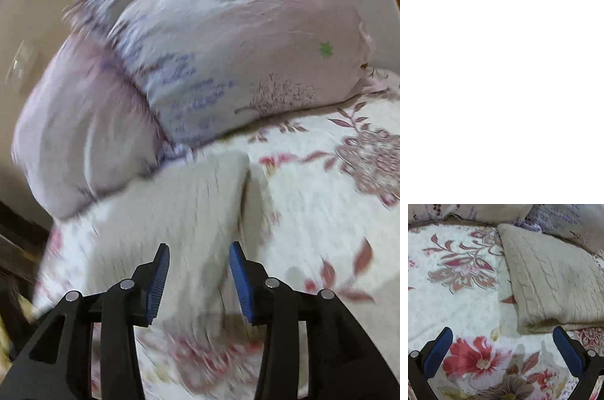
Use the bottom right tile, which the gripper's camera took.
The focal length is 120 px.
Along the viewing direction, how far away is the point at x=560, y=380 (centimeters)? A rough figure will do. About 13 centimeters from the camera.
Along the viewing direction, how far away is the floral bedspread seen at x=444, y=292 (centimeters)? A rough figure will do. About 15 centimeters from the camera.
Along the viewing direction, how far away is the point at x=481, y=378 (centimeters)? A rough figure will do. About 11 centimeters from the camera.
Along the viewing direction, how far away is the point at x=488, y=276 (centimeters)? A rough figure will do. About 18 centimeters from the camera.
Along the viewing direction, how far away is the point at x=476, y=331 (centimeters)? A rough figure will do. About 14 centimeters from the camera.
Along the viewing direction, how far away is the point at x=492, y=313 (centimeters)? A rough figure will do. About 15 centimeters from the camera.
